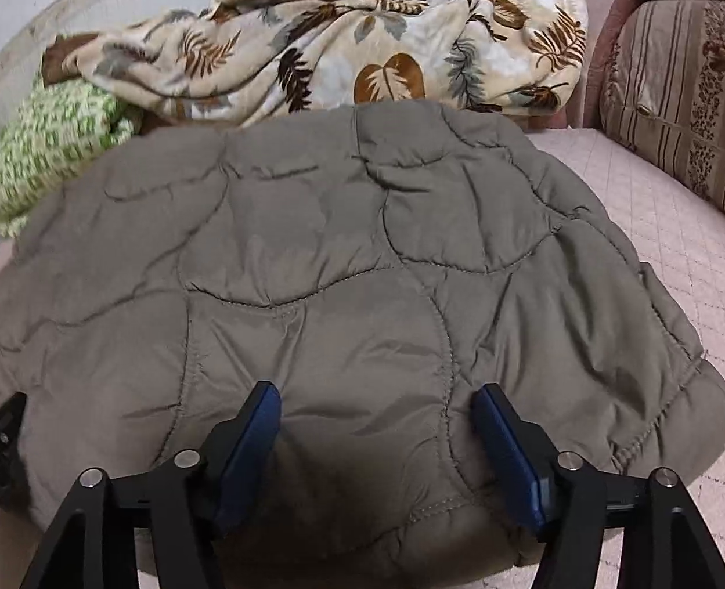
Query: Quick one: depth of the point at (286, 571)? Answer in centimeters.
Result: 7.9 cm
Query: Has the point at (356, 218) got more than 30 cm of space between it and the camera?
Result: nope
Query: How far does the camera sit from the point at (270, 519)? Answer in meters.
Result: 0.084 m
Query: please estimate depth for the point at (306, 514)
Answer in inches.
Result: 3.4 in
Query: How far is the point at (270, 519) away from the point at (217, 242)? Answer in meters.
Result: 0.113 m
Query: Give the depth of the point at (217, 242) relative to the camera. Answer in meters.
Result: 0.147 m
